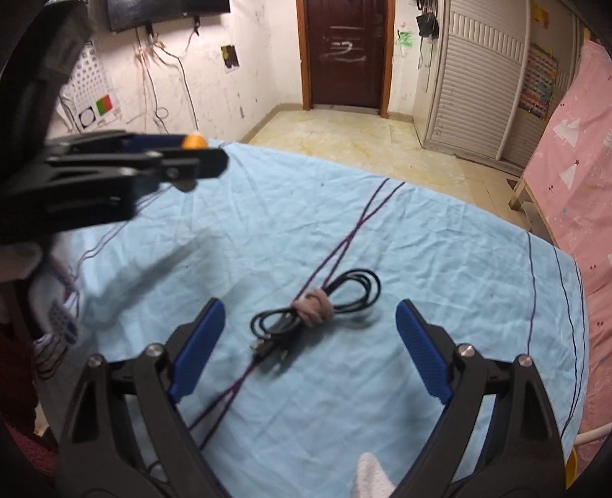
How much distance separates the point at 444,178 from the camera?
1449 millimetres

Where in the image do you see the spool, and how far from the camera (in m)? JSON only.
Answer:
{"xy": [194, 141], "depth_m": 0.142}

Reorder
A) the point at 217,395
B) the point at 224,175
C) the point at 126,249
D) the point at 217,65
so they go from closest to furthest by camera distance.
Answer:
1. the point at 217,395
2. the point at 126,249
3. the point at 224,175
4. the point at 217,65

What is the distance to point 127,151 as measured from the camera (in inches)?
4.71

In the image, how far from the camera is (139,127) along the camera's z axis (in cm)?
77.9

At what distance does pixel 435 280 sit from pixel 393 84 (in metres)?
2.448

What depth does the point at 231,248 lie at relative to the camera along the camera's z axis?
0.559 feet

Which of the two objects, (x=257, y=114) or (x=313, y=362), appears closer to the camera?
(x=313, y=362)

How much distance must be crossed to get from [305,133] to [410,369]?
2060mm

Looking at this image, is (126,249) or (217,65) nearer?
(126,249)

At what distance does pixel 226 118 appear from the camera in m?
1.473

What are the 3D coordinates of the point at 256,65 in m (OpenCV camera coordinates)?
(-0.482, -1.560, 1.618)

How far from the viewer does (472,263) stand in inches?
5.89

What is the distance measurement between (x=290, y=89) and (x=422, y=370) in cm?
267.6

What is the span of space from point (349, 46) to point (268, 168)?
93.92 inches

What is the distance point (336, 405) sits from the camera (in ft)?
0.332

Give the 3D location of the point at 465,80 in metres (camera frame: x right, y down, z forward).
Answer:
(1.147, -1.193, 1.143)

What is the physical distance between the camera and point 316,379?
0.111m

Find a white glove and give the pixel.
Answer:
[372,477]
